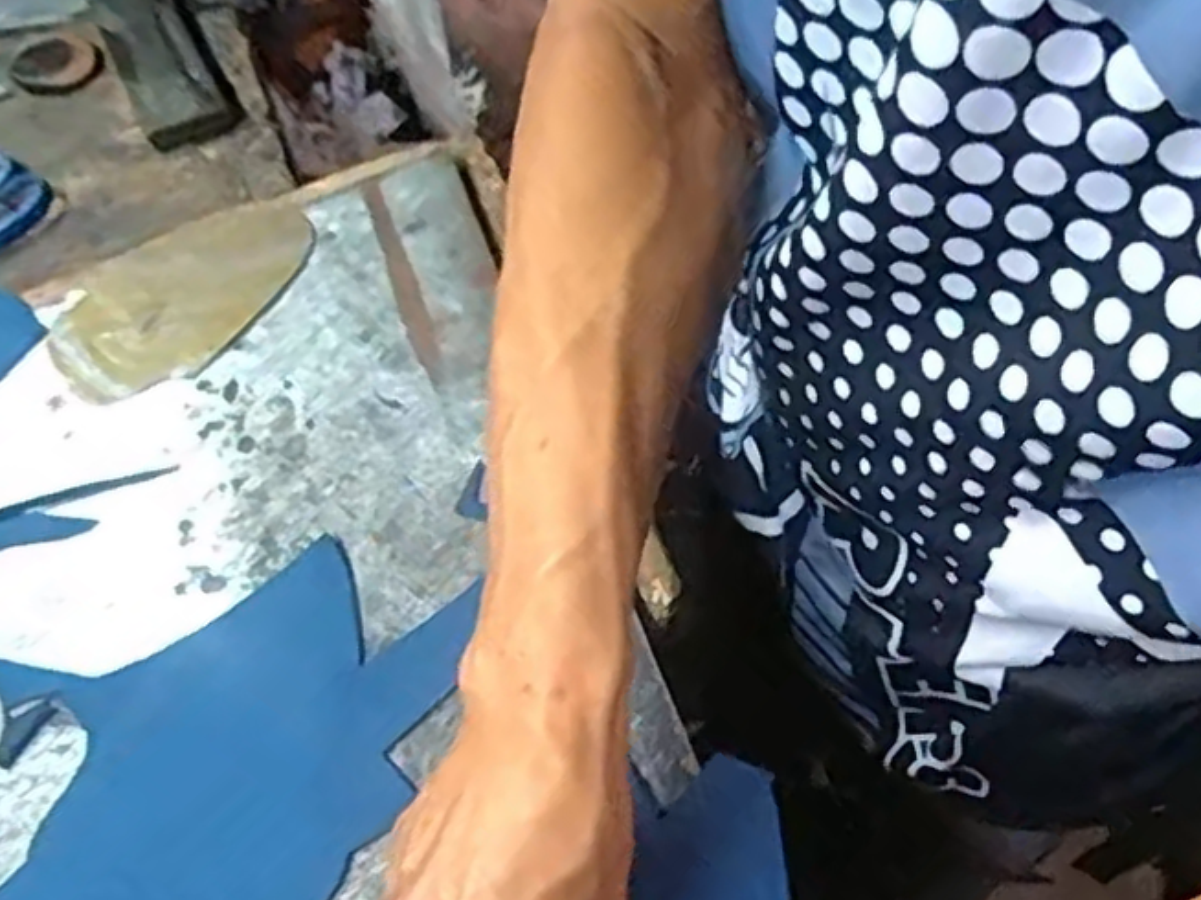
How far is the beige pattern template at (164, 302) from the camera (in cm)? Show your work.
Endpoints: (51, 361), (314, 238)
True span ≈ 15.3 cm
Apparent span = √((314 − 51)² + (361 − 238)²) = 290 px
Focal length ≈ 1040 px
Depth = focal length × true span ÷ apparent span = 1040 × 15.3 ÷ 290 = 54.9 cm
